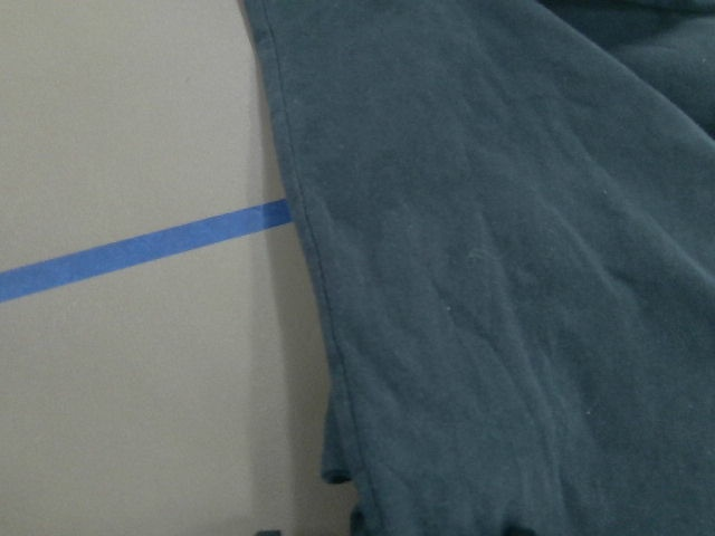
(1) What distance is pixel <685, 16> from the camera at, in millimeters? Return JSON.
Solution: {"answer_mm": 243}
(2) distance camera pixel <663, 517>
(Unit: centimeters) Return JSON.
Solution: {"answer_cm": 16.7}
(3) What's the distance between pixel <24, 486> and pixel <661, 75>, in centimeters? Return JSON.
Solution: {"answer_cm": 28.3}
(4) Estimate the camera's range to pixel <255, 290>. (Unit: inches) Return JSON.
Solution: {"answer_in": 7.0}
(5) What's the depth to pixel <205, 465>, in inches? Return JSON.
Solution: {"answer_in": 6.2}
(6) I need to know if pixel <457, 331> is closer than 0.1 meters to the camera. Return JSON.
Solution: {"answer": false}
